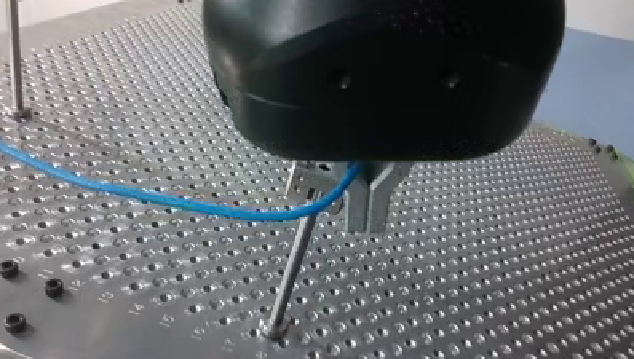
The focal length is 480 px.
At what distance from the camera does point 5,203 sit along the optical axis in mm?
342

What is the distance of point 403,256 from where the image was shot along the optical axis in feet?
1.356

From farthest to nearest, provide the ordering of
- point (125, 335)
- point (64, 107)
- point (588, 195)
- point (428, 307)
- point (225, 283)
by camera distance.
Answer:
point (588, 195) → point (64, 107) → point (428, 307) → point (225, 283) → point (125, 335)

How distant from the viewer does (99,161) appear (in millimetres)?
409

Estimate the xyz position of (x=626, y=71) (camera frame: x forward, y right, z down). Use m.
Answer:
(1.103, 0.708, -0.248)

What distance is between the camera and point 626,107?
3.407ft

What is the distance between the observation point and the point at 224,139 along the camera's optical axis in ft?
1.633

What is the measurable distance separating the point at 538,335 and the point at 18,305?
360 millimetres

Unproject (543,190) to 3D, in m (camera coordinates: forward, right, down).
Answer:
(0.601, 0.283, 0.014)

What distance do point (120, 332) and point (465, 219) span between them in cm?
34.3

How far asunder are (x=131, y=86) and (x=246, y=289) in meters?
0.309

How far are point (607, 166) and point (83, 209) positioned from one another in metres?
0.724

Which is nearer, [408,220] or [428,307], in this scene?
[428,307]

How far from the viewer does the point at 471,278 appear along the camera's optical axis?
0.410 metres

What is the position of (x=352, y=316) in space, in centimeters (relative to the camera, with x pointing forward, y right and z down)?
(33.8, 2.5, 9.7)

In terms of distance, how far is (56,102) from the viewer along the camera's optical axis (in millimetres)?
467

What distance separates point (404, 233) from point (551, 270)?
0.146 m

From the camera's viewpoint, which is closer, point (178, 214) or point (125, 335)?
point (125, 335)

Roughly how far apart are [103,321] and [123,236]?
7.5 centimetres

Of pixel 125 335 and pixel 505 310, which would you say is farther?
pixel 505 310

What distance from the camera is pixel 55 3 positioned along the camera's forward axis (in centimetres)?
146.4

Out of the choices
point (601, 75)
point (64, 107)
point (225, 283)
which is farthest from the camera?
point (601, 75)

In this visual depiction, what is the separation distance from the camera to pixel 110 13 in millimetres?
705
